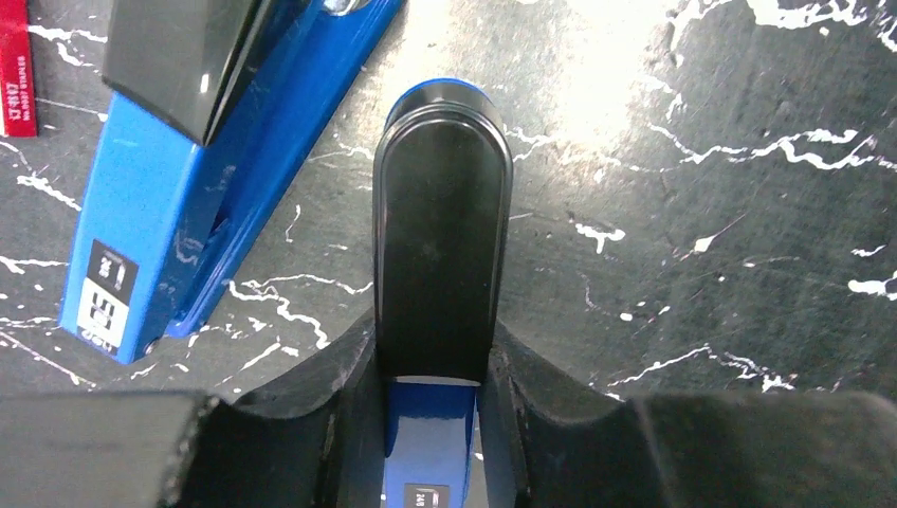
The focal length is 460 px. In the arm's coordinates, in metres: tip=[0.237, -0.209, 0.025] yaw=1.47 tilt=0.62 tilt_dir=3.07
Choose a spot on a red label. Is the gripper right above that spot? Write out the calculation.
Red label: pixel (26, 124)
Spot straight below the gripper: (432, 312)
Offset right in the image ~ -0.130 m
Offset up in the image ~ 0.060 m
Image right, in the arm's axes = (cos(yaw), sin(yaw)) = (cos(1.47), sin(1.47)) = (0.101, 0.995)
Image up, in the arm's axes = (-sin(yaw), cos(yaw)) = (-0.995, 0.101)
Move = offset right * image right + offset up * image up = -0.130 * (0.101, 0.995) + 0.060 * (-0.995, 0.101) = (-0.073, -0.123) m
New position = tip + move = (0.237, -0.209) + (-0.073, -0.123) = (0.164, -0.332) m
Distance to move = sqrt((-0.073)**2 + (-0.123)**2) = 0.143 m
Lined up (within 0.02 m)? 0.143 >= 0.02, so no
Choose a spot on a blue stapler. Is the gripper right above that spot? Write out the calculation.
Blue stapler: pixel (229, 71)
Spot straight below the gripper: (432, 312)
Offset right in the image ~ -0.037 m
Offset up in the image ~ 0.068 m
Image right, in the arm's axes = (cos(yaw), sin(yaw)) = (cos(1.47), sin(1.47)) = (0.101, 0.995)
Image up, in the arm's axes = (-sin(yaw), cos(yaw)) = (-0.995, 0.101)
Move = offset right * image right + offset up * image up = -0.037 * (0.101, 0.995) + 0.068 * (-0.995, 0.101) = (-0.071, -0.030) m
New position = tip + move = (0.237, -0.209) + (-0.071, -0.030) = (0.166, -0.239) m
Distance to move = sqrt((-0.071)**2 + (-0.030)**2) = 0.077 m
Lined up (within 0.02 m)? 0.077 >= 0.02, so no
